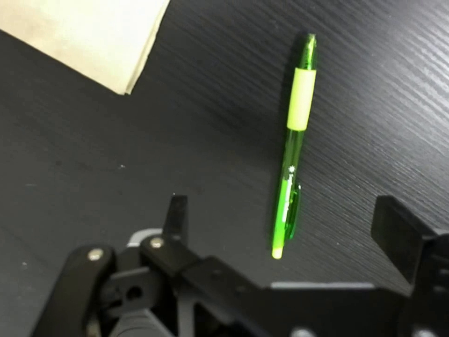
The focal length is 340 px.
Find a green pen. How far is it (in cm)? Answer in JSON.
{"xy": [294, 146], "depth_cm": 19.2}
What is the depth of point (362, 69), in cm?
17.8
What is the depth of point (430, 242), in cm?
12.2
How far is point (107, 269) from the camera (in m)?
0.101
